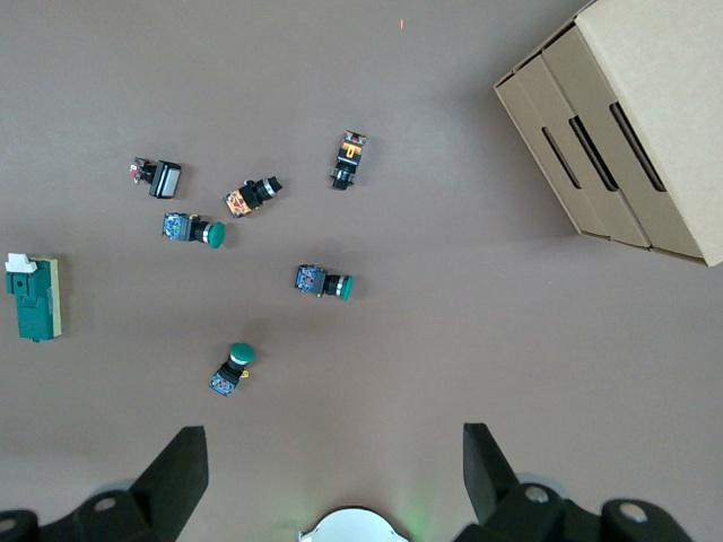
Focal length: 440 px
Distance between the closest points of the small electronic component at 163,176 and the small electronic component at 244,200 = 7.4 cm
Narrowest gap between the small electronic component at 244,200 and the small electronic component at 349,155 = 7.1 cm
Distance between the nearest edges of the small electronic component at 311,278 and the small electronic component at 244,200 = 10.0 cm
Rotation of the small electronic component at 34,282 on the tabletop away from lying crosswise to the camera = 85 deg
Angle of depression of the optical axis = 79 deg
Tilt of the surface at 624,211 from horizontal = 90 deg
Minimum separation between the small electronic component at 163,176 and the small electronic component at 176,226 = 2.2 cm
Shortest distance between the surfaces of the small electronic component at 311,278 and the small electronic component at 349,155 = 11.2 cm
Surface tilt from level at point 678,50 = 1 deg
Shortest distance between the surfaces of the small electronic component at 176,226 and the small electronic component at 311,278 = 11.3 cm
